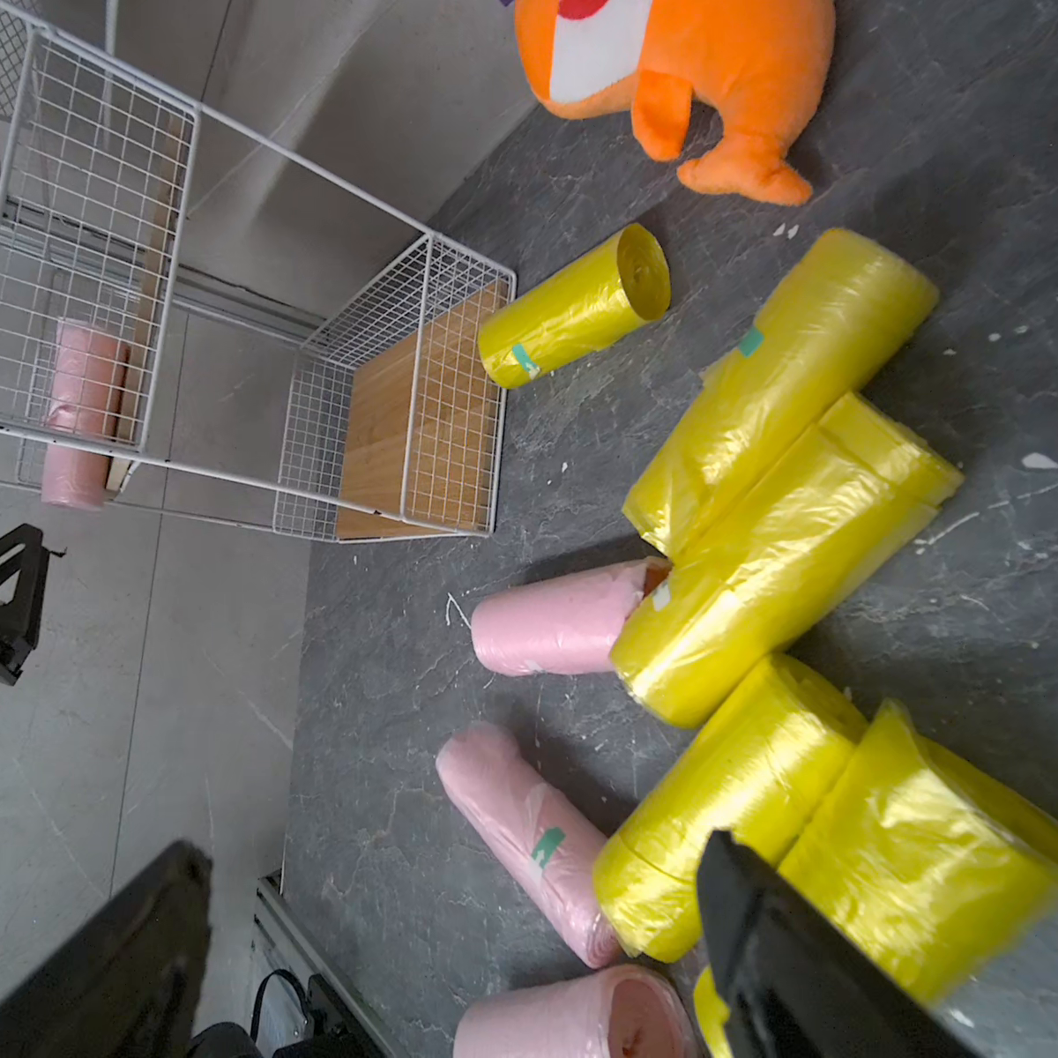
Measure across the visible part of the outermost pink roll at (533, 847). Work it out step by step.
Physical size ≈ 5.0 cm
Endpoints: (507, 870), (578, 811)
Size in pixels = √((578 − 507)² + (870 − 811)²) = 92 px
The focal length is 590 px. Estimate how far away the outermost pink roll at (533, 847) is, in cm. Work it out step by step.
Depth = focal length × physical size / size in pixels = 590 × 5.0 / 92 = 32.1 cm
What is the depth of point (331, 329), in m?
0.871
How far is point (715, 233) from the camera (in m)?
0.326
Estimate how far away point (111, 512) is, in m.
0.729
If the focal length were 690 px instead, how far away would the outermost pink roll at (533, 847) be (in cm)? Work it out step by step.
Depth = focal length × physical size / size in pixels = 690 × 5.0 / 92 = 37.5 cm
